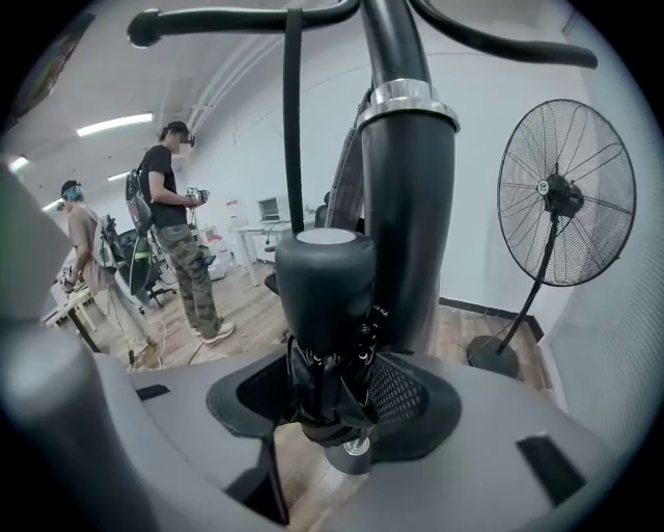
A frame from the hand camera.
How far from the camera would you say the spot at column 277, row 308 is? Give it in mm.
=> 1474
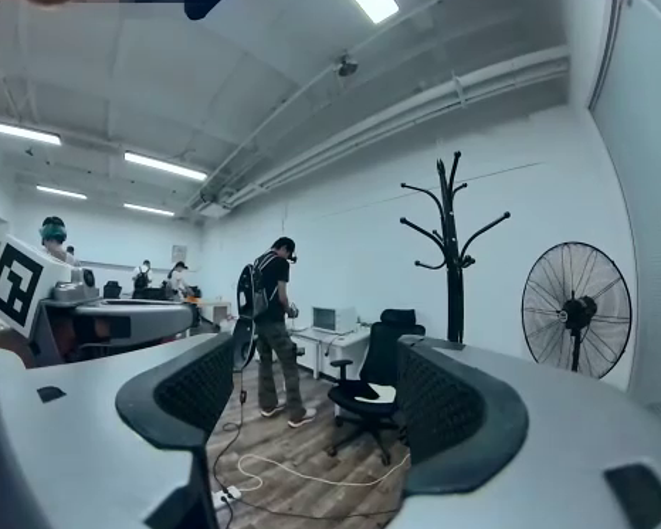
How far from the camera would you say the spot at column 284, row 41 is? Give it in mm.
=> 1467
